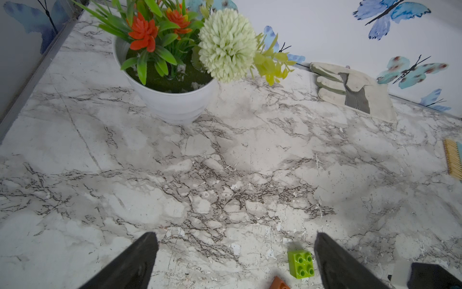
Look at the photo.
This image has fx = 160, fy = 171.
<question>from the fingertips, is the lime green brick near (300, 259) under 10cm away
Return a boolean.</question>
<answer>false</answer>
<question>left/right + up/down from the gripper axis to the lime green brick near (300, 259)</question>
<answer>right: 10.7cm, then down: 17.5cm</answer>
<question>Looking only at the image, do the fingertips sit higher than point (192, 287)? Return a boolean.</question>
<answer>true</answer>
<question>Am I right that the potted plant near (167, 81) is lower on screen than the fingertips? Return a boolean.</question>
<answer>false</answer>
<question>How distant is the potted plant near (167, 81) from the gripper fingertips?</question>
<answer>20.6cm</answer>
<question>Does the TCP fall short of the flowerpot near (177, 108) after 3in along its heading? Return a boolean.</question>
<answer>true</answer>
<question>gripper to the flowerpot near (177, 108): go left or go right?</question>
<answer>left</answer>
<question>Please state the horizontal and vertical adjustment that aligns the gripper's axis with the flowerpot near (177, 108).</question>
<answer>left: 7.3cm, then up: 3.4cm</answer>
